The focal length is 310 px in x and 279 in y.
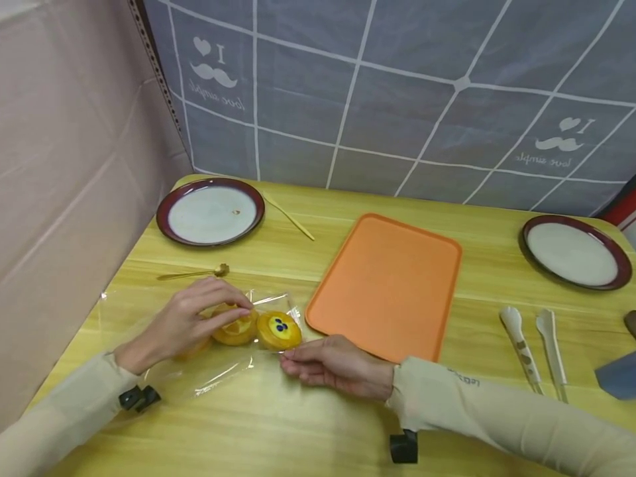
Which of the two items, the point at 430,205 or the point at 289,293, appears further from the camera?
the point at 430,205

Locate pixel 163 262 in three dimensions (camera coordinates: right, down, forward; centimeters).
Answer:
(-27.7, 4.9, 56.4)

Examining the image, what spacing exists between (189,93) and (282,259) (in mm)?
384

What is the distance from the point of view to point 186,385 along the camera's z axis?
431mm

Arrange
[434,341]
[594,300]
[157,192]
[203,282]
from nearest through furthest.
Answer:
[203,282] → [434,341] → [594,300] → [157,192]

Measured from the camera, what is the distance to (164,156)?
0.771m

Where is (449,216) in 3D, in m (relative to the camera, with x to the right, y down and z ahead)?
(0.290, -0.053, 0.674)

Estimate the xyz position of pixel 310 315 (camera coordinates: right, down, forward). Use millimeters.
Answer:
(-12, 137, 499)

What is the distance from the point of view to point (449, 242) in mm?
608

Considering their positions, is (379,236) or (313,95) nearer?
(313,95)

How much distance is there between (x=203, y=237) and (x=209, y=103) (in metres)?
0.277

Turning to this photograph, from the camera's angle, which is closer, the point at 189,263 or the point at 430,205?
the point at 189,263

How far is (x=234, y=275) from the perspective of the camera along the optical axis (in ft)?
1.821

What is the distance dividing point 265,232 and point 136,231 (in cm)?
24.3

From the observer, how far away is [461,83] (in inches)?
17.71

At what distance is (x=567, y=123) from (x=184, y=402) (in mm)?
758

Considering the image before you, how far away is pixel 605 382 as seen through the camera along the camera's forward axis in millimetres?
439

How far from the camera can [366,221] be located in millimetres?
637

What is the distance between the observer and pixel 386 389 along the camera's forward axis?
0.348 metres

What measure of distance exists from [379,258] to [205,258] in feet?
1.048

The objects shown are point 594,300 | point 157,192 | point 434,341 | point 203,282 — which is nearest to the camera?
point 203,282

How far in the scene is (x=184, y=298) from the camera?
1.161 ft

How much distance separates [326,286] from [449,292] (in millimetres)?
215
